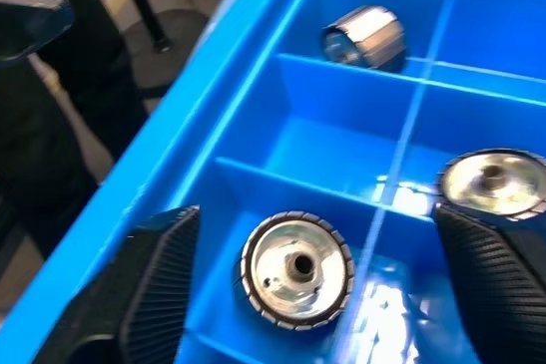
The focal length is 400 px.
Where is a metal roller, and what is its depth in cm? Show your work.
Location: (365, 38)
Edge pixels: (325, 28), (405, 42)
Apparent size = √((405 - 325)² + (42 - 28)²) = 81 px
Real size ≈ 3.2 cm
Distance = focal length × real size / apparent size = 400 × 3.2 / 81 = 15.8 cm
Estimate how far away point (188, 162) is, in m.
0.128
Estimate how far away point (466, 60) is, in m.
0.173
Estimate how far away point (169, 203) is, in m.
0.124
